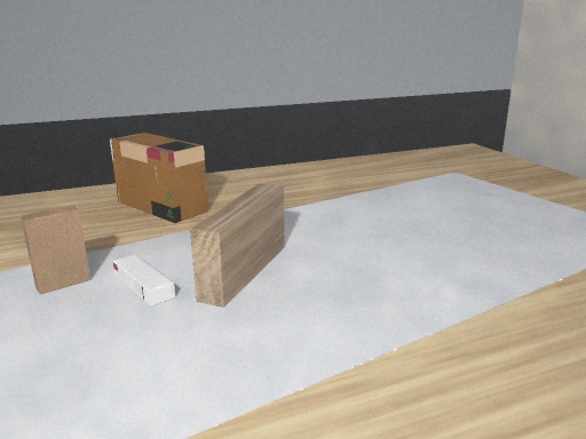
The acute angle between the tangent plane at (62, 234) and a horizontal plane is 90°.
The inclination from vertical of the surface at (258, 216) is 0°.
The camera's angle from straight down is 69°.
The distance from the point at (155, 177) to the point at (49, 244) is 15 cm.
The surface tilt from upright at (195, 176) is 0°.
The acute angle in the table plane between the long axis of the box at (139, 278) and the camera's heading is 40°.
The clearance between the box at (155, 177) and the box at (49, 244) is 11 cm.
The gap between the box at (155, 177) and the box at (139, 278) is 9 cm.
